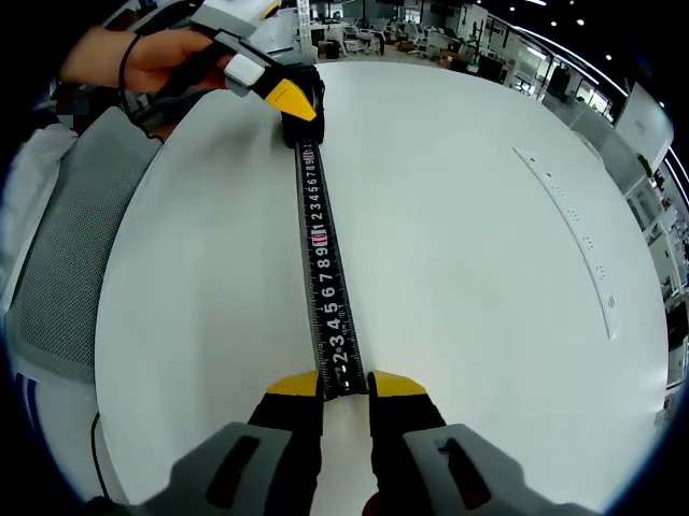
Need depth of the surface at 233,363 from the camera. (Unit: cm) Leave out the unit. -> 12.8
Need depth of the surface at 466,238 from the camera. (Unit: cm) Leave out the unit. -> 17.0
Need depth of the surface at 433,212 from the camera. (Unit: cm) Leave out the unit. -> 18.1
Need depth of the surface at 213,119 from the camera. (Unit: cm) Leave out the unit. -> 28.7
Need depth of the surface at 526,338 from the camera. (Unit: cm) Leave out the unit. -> 13.1
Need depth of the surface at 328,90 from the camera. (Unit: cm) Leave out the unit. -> 30.7
